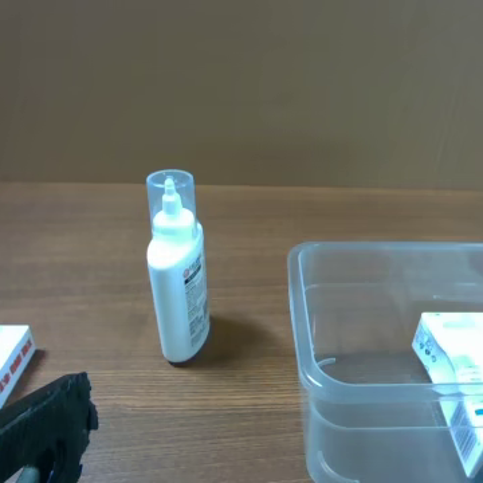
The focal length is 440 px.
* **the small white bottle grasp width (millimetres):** 37
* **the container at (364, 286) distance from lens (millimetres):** 315
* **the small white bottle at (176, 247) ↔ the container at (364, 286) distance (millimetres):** 133
